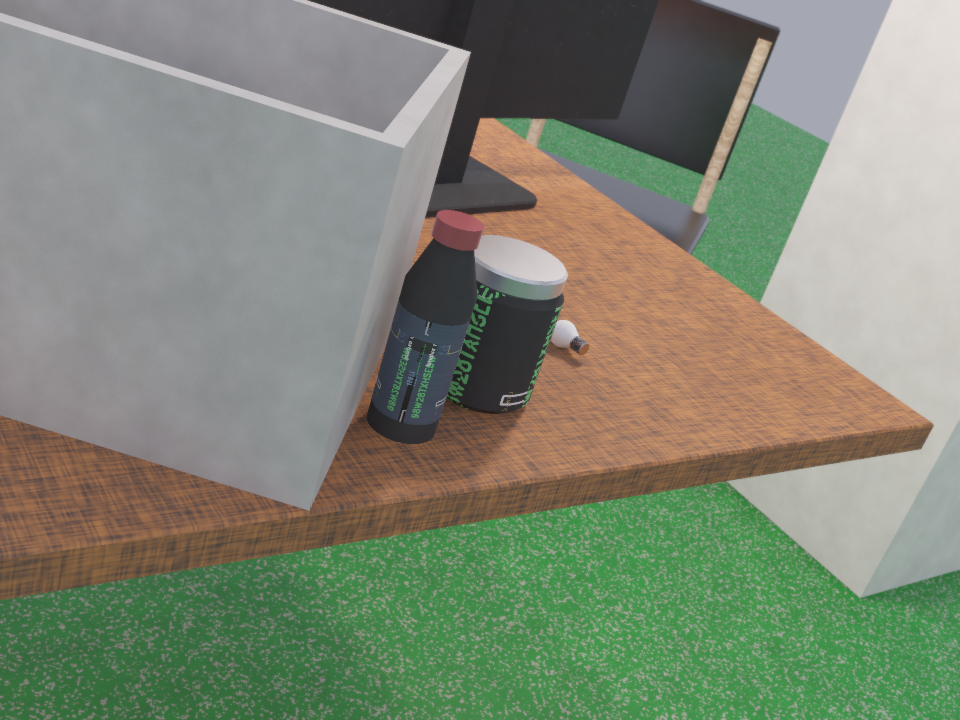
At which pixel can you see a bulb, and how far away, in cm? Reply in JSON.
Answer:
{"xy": [568, 337], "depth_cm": 91.0}

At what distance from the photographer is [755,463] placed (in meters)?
0.87

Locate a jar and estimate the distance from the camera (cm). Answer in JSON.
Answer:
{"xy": [508, 325], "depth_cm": 75.4}

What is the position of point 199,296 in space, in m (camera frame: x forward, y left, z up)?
(0.587, 0.147, 0.033)

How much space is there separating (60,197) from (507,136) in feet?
3.06

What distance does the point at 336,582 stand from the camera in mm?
1694

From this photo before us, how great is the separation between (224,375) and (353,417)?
0.481 ft

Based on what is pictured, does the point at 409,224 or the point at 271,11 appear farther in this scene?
the point at 271,11

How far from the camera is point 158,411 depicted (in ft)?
2.04

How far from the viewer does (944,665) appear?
6.405 feet

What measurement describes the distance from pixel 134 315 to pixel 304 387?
98 millimetres

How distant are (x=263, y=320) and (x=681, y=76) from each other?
1.81 m

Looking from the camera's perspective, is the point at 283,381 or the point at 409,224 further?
the point at 409,224

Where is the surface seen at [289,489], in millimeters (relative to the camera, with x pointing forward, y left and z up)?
(632, 108, -73)

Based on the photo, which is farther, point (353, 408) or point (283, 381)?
point (353, 408)

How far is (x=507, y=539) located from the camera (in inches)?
75.41

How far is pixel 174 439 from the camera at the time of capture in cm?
62.7

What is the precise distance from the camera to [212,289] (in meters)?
0.58

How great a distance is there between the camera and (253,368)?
0.60 m
